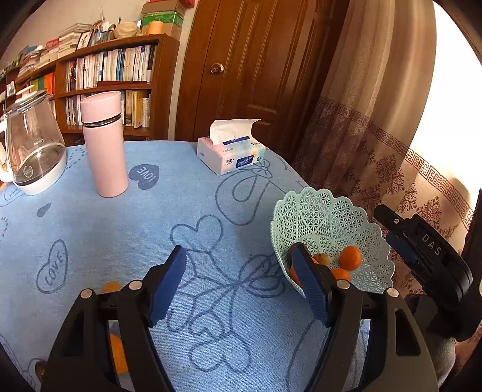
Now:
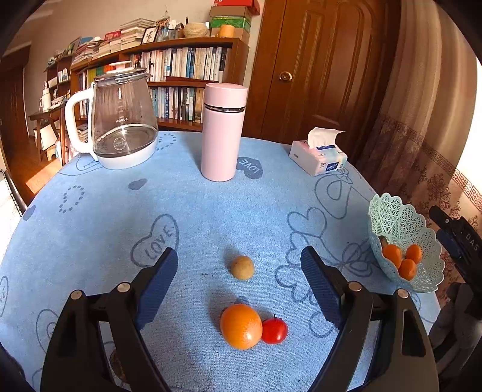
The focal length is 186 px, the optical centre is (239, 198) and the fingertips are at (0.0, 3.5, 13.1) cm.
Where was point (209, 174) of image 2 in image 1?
[101, 190]
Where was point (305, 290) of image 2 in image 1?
[183, 319]
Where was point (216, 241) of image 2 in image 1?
[95, 265]
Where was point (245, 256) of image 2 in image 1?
[120, 280]
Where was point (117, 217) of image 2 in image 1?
[26, 246]
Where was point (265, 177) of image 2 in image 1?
[159, 185]
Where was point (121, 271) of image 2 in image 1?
[30, 298]
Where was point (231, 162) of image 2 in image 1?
[118, 175]
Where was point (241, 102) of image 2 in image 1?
[115, 110]
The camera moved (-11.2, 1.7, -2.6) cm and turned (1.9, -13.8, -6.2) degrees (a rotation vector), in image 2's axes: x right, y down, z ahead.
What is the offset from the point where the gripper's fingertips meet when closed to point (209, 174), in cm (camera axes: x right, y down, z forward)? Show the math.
Same point in image 1: (101, 190)
Lens distortion: too large to triangulate
Estimated depth ≈ 32.0 cm
Right of the camera ≈ -5.2 cm
Down from the camera ≈ -4.3 cm
Offset = (right, down, depth) - fingertips = (-5.2, -4.3, 32.0) - (0.0, 3.5, 13.1) = (-5.2, -7.8, 18.9) cm
Is that point where the fingertips would close? no
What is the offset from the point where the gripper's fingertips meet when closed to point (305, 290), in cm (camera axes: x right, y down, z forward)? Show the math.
Same point in image 1: (183, 319)
Lens distortion: too large to triangulate
Estimated depth ≈ 19.0 cm
Right of the camera ≈ 7.8 cm
Down from the camera ≈ 10.9 cm
Offset = (right, down, depth) - fingertips = (7.8, 10.9, 19.0) - (0.0, 3.5, 13.1) = (7.8, 7.4, 5.9) cm
Is that point where the fingertips would close? no
